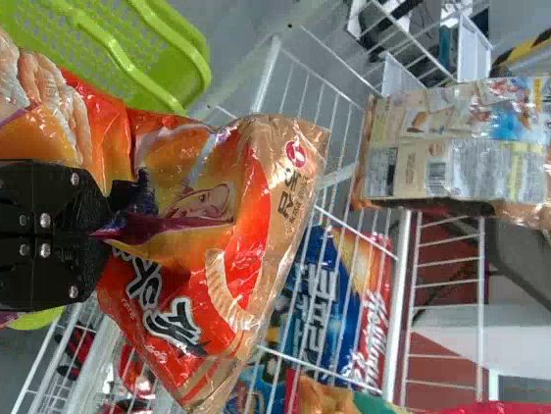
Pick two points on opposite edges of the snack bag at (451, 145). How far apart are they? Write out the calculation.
True size ≈ 14.1 cm
Opposite edges: (451, 87), (451, 213)
Apparent size = 213 - 87 = 126 px
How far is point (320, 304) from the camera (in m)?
0.46
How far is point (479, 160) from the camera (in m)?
0.38
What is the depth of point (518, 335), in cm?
158.4
